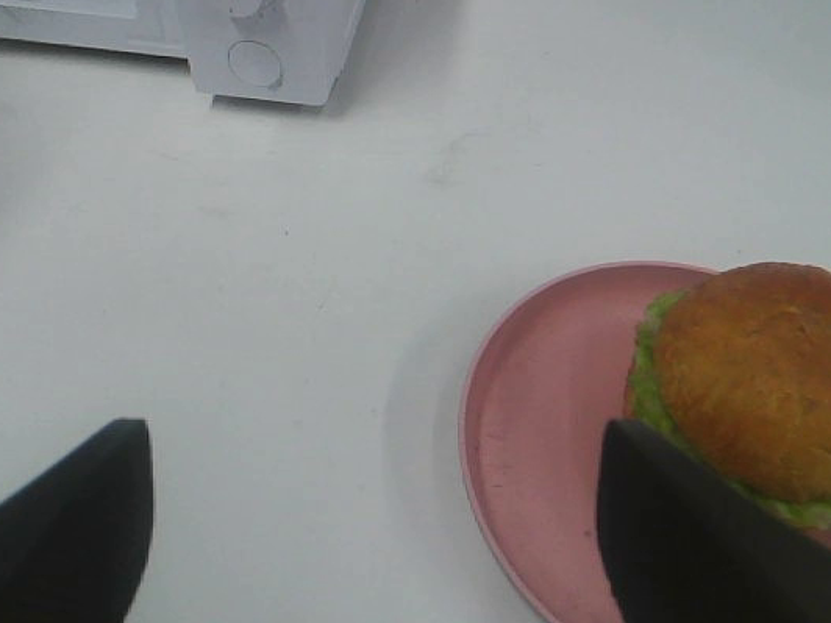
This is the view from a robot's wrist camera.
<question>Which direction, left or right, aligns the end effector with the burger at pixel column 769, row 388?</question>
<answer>right</answer>
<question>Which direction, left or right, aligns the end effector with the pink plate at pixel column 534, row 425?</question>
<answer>right</answer>
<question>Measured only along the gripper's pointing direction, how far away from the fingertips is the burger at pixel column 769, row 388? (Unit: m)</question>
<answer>approx. 0.124 m</answer>
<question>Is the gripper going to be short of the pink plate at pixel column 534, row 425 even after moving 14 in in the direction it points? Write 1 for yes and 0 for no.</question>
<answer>0</answer>
